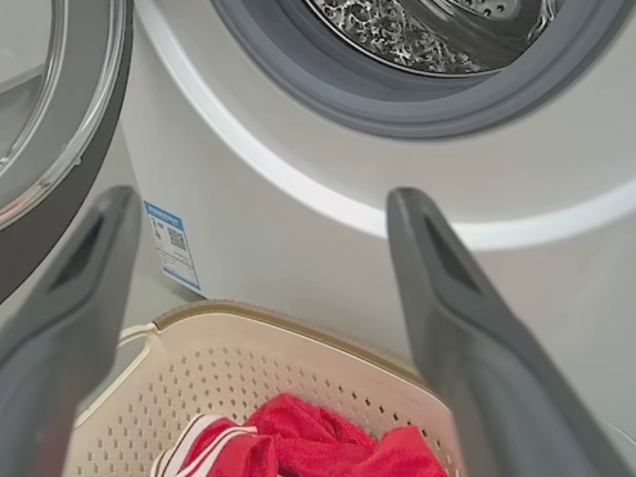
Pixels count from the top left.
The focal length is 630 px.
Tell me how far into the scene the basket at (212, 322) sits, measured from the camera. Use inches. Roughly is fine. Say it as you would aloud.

Twenty-two inches.

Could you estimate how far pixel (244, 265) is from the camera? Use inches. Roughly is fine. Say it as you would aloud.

Twenty-six inches.

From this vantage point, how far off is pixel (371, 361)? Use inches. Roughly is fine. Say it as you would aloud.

Twenty inches.

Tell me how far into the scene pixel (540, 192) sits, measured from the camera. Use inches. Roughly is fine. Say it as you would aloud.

Seventeen inches.

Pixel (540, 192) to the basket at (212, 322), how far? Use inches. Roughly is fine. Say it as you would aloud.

Twelve inches.

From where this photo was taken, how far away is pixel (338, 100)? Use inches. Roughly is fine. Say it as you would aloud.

Nineteen inches.

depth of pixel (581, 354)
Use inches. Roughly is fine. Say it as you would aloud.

Eighteen inches.

